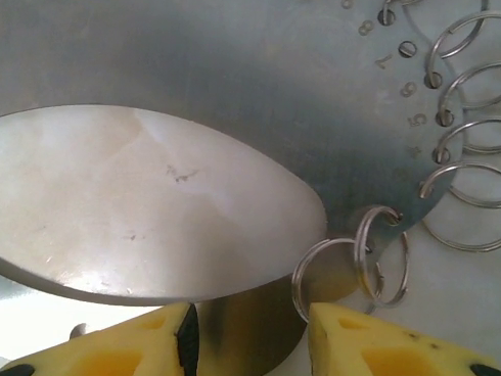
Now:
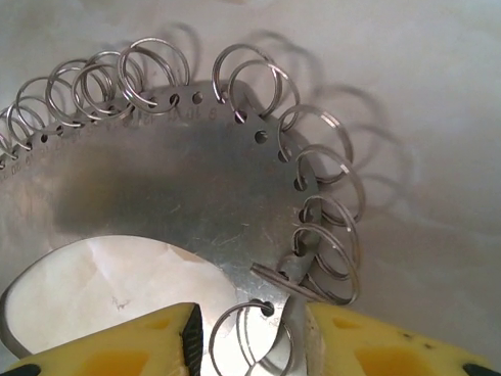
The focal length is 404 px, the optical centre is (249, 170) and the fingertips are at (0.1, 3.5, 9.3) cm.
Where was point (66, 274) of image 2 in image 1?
[83, 134]
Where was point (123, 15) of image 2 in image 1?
out of view
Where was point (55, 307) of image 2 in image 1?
[60, 178]
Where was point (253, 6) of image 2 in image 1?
out of view
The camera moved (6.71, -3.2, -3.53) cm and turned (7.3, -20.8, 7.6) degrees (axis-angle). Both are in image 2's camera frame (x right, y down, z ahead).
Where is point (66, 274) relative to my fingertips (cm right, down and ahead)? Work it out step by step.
Same point in image 1: (83, 134)
Lens distortion: small
With the camera's turn undone = (83, 134) rotated by (-7.3, 20.8, -7.6) degrees = (238, 198)
Parallax in x = 238 - 66 = 172 px
Pixels from centre = 238 - 249 = -11 px
Depth = (focal length * move right - pixels from centre * move ahead) / parallax = (404 * 6.71 - (-11) * (-3.53)) / 172 = (2710.84 - 38.83) / 172 = 2672.01 / 172 = 15.5 cm
Right of the camera = (x - centre x) * depth / focal length = (66 - 249) * 15.5 / 404 = -7.0 cm
Down from the camera = (y - centre y) * depth / focal length = (274 - 170) * 15.5 / 404 = 4.0 cm
From the fingertips = (right, down, depth) - fingertips = (-7.0, 4.0, 15.5) - (0.1, 3.5, 9.3) = (-7.1, 0.5, 6.2) cm
If I closed now, would that point be between the fingertips? no
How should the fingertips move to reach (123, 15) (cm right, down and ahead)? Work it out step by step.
Same point in image 1: out of view, so can't triangulate
Estimated depth ~ 15.8 cm
Right of the camera = (x - centre x) * depth / focal length = (123 - 249) * 15.8 / 404 = -4.9 cm
Down from the camera = (y - centre y) * depth / focal length = (15 - 170) * 15.8 / 404 = -6.1 cm
From the fingertips = (right, down, depth) - fingertips = (-4.9, -6.1, 15.8) - (0.1, 3.5, 9.3) = (-5.0, -9.6, 6.5) cm
If I closed now, would that point be between the fingertips? no
